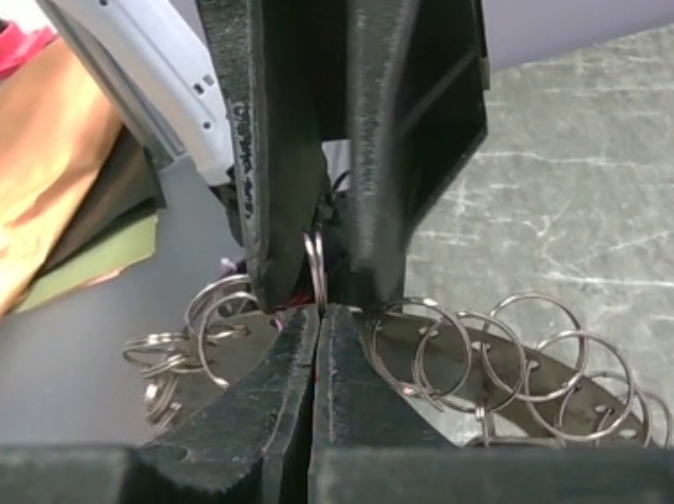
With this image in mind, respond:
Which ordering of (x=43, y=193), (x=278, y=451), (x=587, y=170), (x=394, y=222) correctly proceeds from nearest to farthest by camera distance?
(x=278, y=451), (x=394, y=222), (x=587, y=170), (x=43, y=193)

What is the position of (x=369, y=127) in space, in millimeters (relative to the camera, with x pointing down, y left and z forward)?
(-26, -7, 145)

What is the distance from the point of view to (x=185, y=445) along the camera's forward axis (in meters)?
0.077

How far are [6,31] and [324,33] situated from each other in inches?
53.33

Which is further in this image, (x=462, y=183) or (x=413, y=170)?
(x=462, y=183)

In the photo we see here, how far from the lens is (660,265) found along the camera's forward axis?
511 mm

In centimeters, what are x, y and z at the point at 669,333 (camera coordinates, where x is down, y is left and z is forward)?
(5.5, -22.5, 47.2)

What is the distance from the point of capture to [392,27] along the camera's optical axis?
14.8 centimetres

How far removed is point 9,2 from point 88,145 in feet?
2.032

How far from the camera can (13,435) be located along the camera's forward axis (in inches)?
25.95

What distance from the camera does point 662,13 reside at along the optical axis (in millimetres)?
730

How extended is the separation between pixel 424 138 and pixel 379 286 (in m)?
0.052

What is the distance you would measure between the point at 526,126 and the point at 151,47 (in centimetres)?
36.9

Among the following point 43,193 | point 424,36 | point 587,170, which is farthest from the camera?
point 43,193

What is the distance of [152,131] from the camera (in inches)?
34.86

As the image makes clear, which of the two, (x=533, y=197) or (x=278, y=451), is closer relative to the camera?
(x=278, y=451)

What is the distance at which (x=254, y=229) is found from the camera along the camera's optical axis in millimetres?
150

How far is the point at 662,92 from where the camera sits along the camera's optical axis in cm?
63.6

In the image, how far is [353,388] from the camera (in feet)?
0.317

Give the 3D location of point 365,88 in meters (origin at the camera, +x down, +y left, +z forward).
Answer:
(-0.034, -0.006, 0.147)

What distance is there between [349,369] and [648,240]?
48.7 centimetres

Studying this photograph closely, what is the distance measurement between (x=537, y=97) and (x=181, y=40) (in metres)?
0.375

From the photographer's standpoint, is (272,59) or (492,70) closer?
(272,59)
